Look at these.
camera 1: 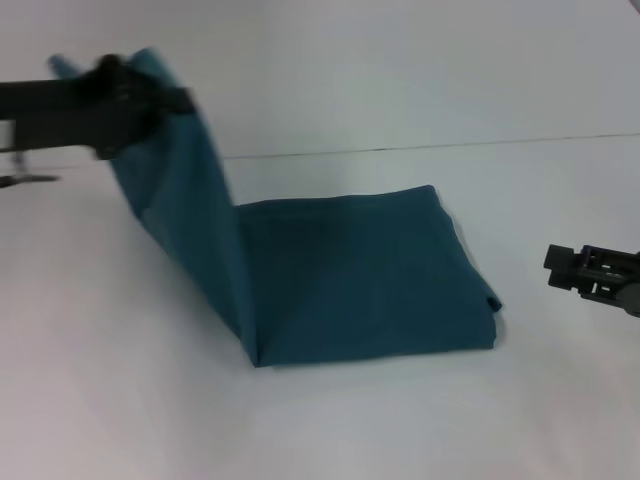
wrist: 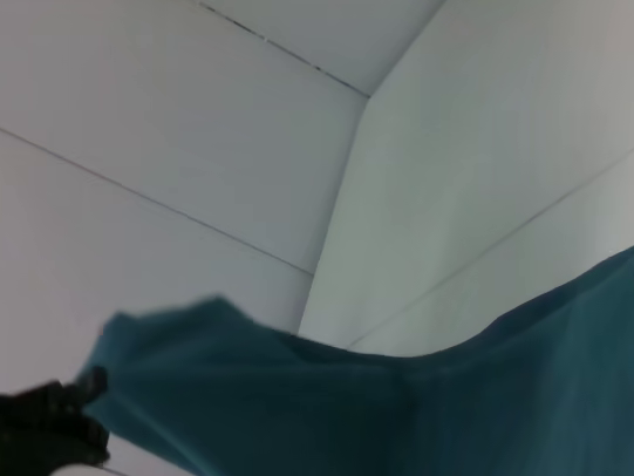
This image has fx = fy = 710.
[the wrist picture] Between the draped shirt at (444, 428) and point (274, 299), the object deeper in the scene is point (274, 299).
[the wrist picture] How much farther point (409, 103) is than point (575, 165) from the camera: 53.8 cm.
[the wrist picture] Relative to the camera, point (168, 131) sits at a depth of 114.9 cm.
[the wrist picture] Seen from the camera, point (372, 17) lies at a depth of 120.3 cm.
